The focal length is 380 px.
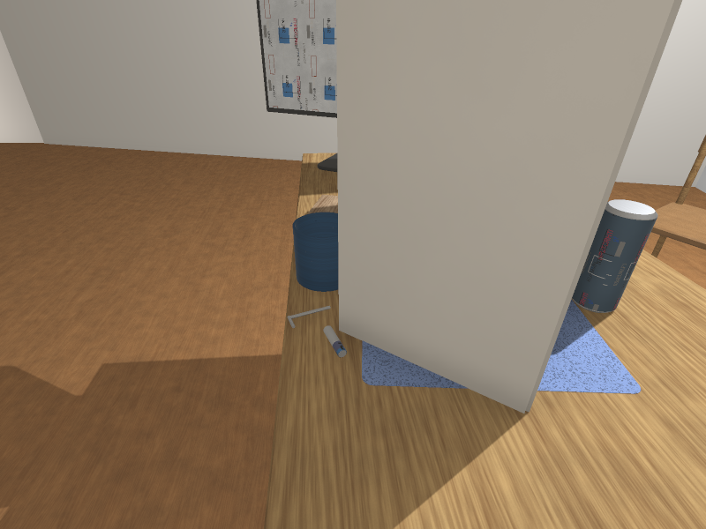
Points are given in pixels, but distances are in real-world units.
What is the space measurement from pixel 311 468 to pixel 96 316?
6.137 ft

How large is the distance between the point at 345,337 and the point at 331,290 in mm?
95

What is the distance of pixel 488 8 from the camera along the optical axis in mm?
236

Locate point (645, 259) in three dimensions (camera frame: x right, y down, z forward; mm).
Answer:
(461, -8, 603)

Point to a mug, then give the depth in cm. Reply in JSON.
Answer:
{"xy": [317, 251], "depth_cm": 48.5}

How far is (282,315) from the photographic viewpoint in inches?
70.69

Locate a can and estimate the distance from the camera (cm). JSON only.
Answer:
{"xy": [613, 255], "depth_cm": 44.0}

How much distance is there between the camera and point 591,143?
0.774ft

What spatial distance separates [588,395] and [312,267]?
33.2 cm

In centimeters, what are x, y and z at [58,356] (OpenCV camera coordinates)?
(-119.0, 37.3, 154.7)

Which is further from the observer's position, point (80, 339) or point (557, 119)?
point (80, 339)

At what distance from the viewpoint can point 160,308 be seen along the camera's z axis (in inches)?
72.08

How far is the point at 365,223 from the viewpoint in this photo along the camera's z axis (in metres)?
0.359

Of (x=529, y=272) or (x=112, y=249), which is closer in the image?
(x=529, y=272)

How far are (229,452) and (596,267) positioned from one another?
1.162 m

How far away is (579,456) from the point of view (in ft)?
1.036

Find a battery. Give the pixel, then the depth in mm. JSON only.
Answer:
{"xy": [334, 341], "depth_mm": 417}

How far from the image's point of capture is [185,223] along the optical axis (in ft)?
8.734

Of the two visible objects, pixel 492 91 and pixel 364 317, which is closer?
pixel 492 91

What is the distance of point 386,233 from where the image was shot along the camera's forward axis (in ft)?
1.152
